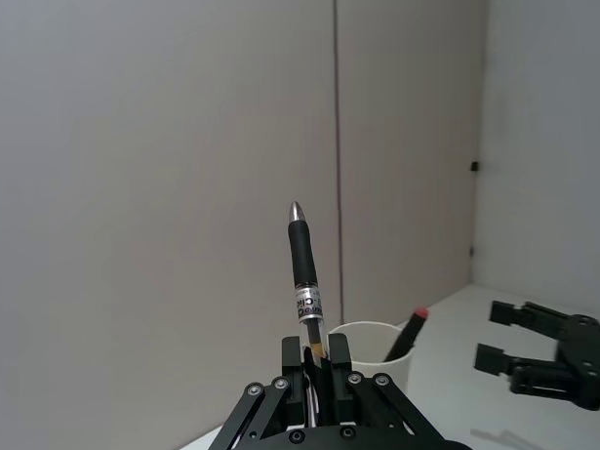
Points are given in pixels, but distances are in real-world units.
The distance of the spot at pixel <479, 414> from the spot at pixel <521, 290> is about 39.3 centimetres.
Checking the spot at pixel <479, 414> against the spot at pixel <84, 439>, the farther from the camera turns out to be the spot at pixel <479, 414>.
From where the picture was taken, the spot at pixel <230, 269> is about 42.4 centimetres away.
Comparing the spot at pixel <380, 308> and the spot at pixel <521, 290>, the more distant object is the spot at pixel <521, 290>.
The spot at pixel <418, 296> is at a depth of 70.0 centimetres.
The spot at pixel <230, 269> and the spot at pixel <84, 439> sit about 20.2 centimetres from each other.
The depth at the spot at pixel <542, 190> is 68.5 centimetres.
